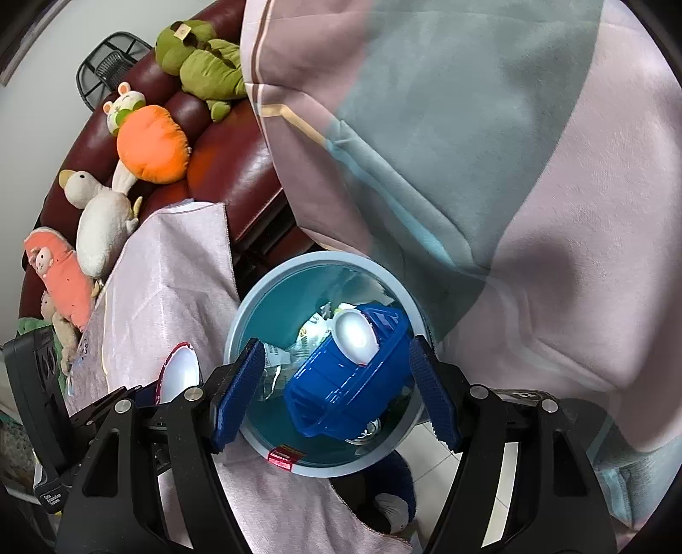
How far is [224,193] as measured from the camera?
19.29 inches

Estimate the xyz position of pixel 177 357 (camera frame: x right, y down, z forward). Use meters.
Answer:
(-0.137, 0.071, 0.187)

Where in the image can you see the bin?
(315, 258)

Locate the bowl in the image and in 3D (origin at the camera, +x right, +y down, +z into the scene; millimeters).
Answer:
(181, 375), at (-135, 88, 187)

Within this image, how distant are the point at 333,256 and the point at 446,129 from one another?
189mm

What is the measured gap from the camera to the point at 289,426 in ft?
0.91

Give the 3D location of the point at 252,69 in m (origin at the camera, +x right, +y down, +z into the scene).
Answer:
(-0.092, -0.221, 0.208)

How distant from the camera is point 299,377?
0.29 metres

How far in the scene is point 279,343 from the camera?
0.36 m

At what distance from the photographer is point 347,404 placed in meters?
0.19

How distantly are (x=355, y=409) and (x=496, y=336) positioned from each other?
129 mm

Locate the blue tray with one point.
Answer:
(350, 383)

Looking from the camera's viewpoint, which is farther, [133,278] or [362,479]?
[362,479]

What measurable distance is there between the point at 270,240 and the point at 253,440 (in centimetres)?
46.9

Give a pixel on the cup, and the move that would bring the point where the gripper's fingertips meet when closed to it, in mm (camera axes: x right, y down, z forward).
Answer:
(356, 336), offset (21, 34, 165)

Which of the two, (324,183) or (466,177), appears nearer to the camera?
(466,177)

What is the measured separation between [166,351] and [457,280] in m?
0.31

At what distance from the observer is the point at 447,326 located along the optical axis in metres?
0.22

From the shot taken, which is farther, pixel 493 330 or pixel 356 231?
pixel 356 231

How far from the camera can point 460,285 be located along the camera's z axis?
16.5 cm

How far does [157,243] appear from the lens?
379 mm
